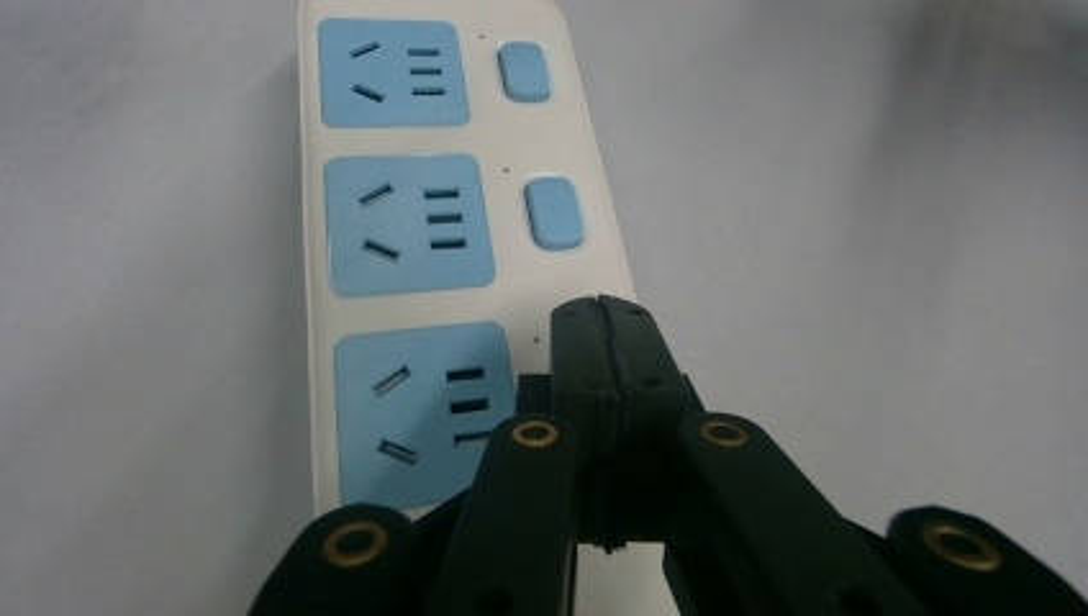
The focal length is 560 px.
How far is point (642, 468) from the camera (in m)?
0.078
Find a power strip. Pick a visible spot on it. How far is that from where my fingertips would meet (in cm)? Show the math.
Where the fingertips would meet: at (591, 345), depth ~ 11.4 cm
Power strip: at (463, 232), depth ~ 12.5 cm
Forward = object depth - fingertip depth = 12.5 - 11.4 = 1.1 cm
Right of the fingertips ~ -2.8 cm
Down from the fingertips ~ -2.5 cm
Straight-line distance = sqrt(forward**2 + right**2 + down**2) = sqrt(1.1**2 + (-2.8)**2 + (-2.5)**2) = 3.9 cm
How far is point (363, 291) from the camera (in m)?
0.116
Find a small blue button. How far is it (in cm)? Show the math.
Position in the image: (550, 191)
Edges: (529, 218), (577, 209)
Size in the image = sqrt((577 - 529)**2 + (218 - 209)**2) = 49 px
Actual size ~ 1.2 cm
Distance = focal length * actual size / size in the image = 560 * 1.2 / 49 = 13.7 cm
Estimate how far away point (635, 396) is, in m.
0.076
